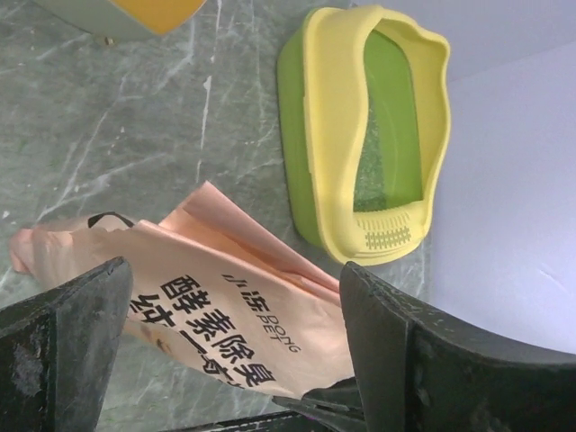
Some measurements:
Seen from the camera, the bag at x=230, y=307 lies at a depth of 8.4 in.
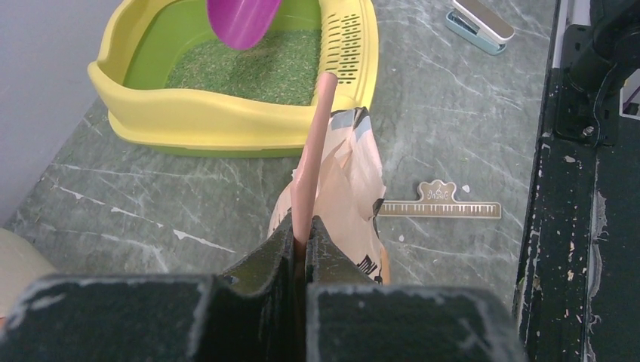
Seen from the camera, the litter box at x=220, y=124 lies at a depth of 15.0 in.
